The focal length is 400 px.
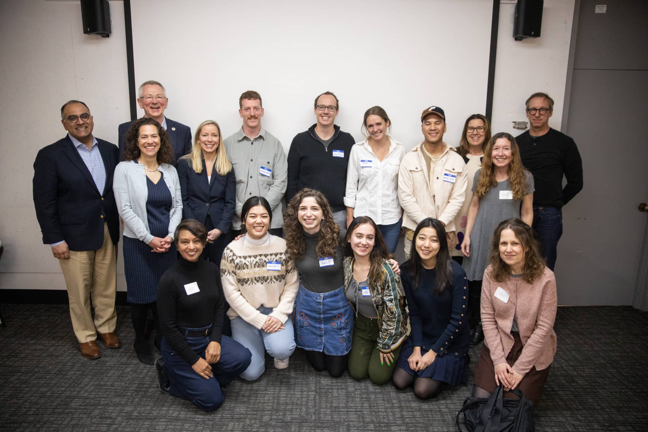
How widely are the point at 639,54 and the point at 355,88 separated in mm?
2439

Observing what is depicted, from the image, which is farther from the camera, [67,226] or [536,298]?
[67,226]

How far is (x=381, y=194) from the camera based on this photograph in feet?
9.84

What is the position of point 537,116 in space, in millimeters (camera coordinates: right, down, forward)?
(1628, -755, 3027)

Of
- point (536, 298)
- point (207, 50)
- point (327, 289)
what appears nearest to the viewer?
point (536, 298)

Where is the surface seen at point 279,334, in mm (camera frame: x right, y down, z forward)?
(-292, 777, 2592)

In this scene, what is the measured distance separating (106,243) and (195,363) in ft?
4.01

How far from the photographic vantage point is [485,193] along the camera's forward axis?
276 centimetres

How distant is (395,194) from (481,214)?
0.63m

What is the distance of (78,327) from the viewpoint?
2859 millimetres

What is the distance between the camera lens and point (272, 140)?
314 cm

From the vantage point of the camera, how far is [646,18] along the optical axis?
3340mm

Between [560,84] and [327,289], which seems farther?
[560,84]

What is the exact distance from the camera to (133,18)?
3.27 metres

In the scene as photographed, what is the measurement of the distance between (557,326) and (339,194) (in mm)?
2163

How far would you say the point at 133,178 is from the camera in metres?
2.62

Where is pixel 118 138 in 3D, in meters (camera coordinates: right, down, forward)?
(-1.66, -0.62, 3.21)

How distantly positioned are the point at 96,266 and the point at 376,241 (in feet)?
6.70

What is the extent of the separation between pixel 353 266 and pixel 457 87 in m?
1.88

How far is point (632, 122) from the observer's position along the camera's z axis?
11.4ft

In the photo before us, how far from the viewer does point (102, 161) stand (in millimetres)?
2830

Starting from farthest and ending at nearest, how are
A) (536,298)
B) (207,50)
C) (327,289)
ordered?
(207,50) → (327,289) → (536,298)

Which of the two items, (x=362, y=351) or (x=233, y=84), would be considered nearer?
(x=362, y=351)
